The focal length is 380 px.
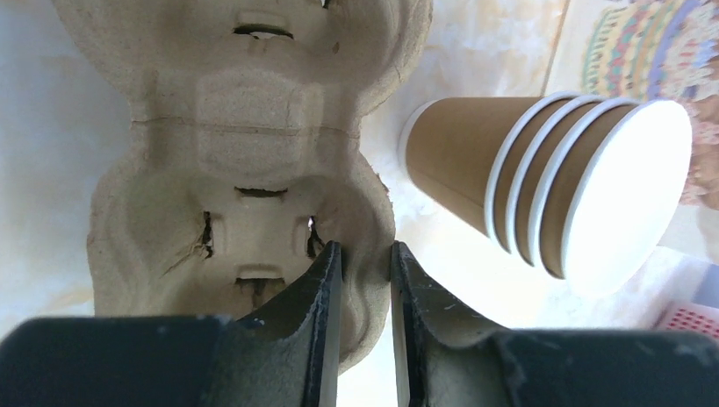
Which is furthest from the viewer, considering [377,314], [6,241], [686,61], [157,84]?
[686,61]

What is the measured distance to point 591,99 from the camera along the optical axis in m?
0.163

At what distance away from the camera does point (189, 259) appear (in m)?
0.149

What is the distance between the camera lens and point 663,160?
0.156 meters

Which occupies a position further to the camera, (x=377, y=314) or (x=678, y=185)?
(x=678, y=185)

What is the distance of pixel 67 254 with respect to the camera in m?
0.175

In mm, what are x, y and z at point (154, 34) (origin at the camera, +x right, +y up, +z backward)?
(-60, 49, -110)

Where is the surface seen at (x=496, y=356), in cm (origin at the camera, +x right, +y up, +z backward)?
(1.5, -1.7, -4.2)

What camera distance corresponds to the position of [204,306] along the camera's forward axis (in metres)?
0.156

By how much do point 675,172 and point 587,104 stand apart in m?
0.052

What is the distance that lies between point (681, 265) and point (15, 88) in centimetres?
84.3

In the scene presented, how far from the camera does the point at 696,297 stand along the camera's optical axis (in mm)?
698

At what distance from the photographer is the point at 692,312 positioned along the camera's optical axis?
0.646m

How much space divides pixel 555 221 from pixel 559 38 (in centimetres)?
21.5

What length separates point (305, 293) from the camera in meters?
0.094

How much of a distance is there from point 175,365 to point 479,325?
0.056 m

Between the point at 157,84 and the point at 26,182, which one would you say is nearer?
the point at 157,84

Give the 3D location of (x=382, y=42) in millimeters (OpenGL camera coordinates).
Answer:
(7, 48, -113)

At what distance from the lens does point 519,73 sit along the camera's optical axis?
0.926ft

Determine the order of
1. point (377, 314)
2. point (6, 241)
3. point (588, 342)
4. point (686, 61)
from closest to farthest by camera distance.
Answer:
point (588, 342) → point (377, 314) → point (6, 241) → point (686, 61)

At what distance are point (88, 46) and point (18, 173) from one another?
94mm

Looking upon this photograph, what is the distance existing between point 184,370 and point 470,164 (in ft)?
0.558

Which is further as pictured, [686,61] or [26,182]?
[686,61]
